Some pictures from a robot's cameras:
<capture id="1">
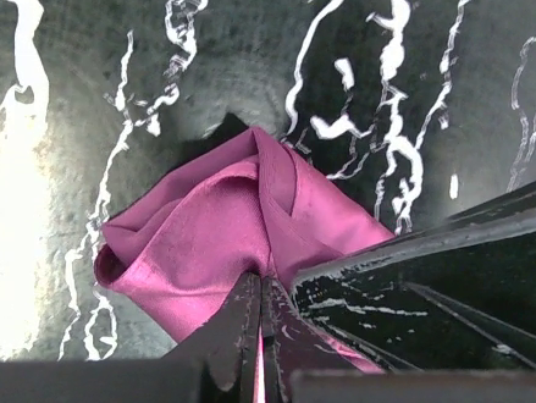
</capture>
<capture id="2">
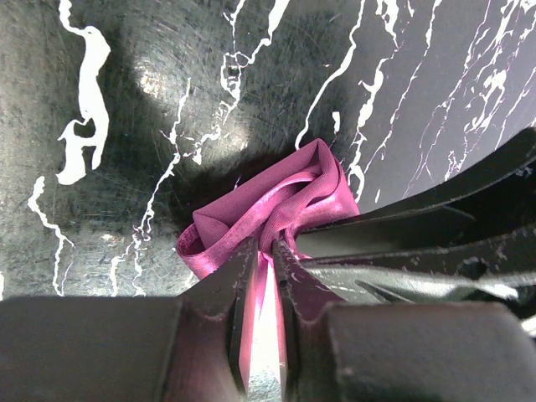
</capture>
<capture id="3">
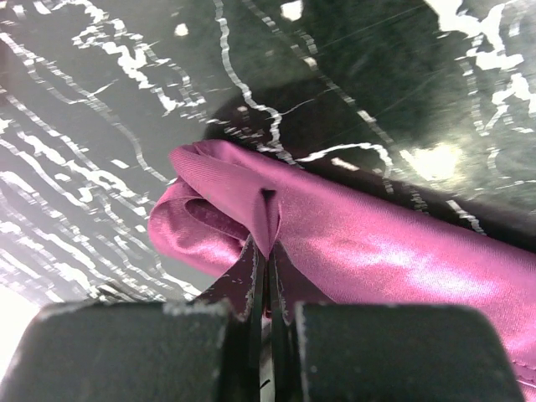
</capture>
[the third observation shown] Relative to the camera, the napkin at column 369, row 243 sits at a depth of 6.4 in.
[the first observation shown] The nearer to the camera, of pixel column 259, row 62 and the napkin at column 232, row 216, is the napkin at column 232, row 216.
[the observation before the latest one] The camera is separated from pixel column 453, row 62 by 7.5 in.
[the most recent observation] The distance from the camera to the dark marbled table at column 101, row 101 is 7.0 in.
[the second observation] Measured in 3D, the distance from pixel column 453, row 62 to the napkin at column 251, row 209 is 6.0 in.
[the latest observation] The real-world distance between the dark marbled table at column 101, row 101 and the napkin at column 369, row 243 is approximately 6.3 in.
